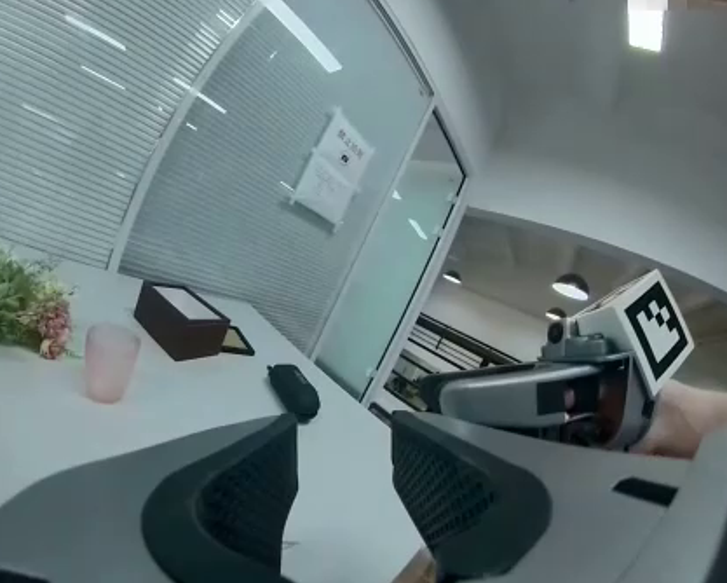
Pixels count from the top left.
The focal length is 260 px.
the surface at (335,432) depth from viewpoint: 51 centimeters
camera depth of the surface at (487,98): 201 centimeters
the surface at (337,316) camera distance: 154 centimeters
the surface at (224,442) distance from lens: 7 centimeters
